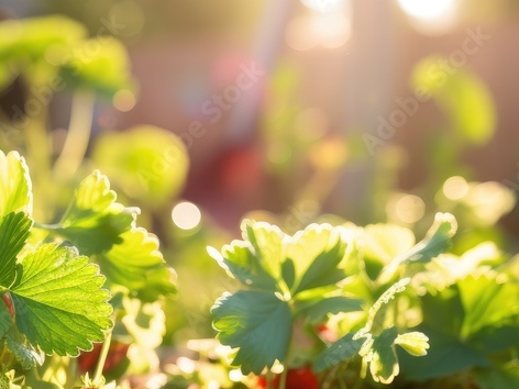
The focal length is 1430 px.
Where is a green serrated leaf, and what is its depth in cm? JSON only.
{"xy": [61, 300], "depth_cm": 81.5}
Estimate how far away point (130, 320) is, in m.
0.957
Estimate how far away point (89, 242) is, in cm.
89.8
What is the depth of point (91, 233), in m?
0.899
